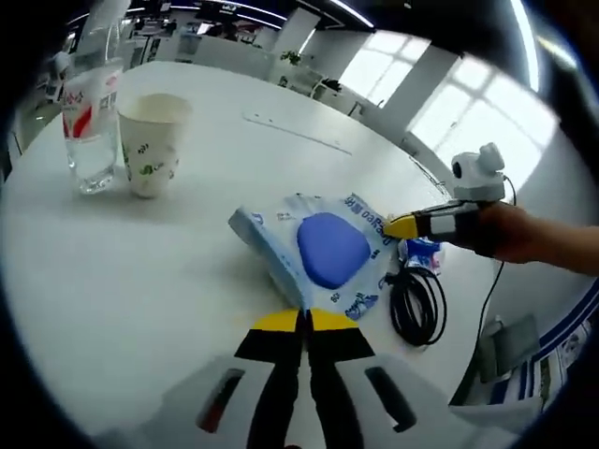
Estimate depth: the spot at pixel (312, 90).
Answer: roughly 270.7 cm
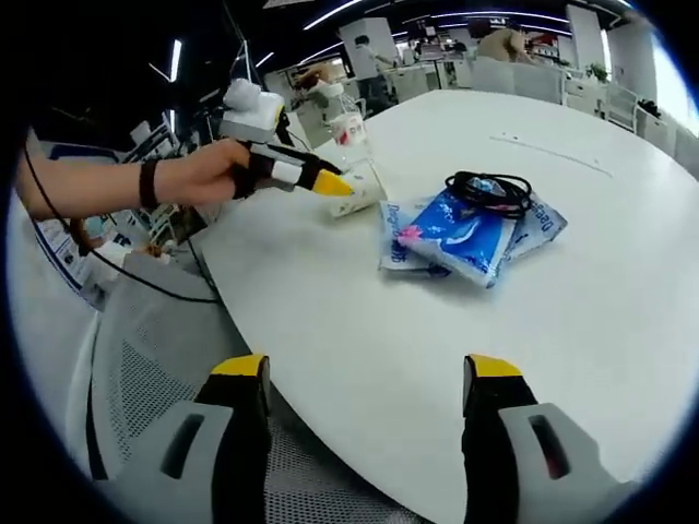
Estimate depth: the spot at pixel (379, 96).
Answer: roughly 313.1 cm
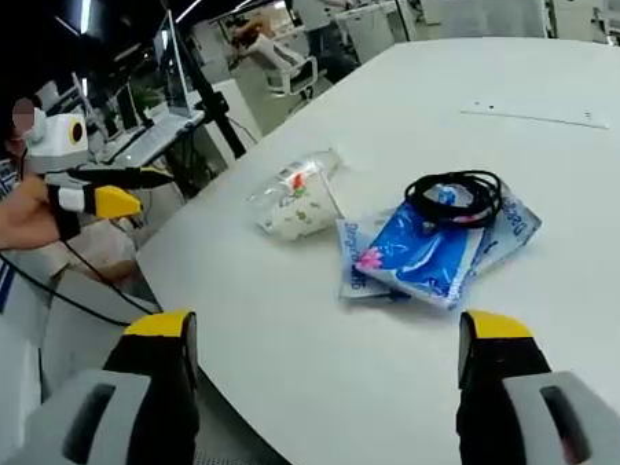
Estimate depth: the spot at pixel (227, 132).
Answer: roughly 75.3 cm
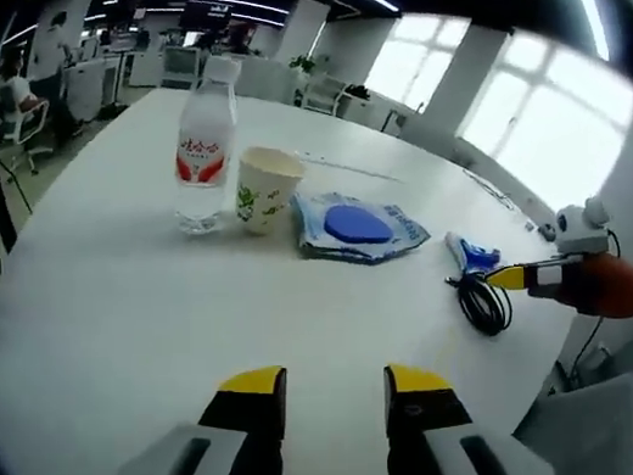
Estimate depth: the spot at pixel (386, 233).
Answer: roughly 36.4 cm
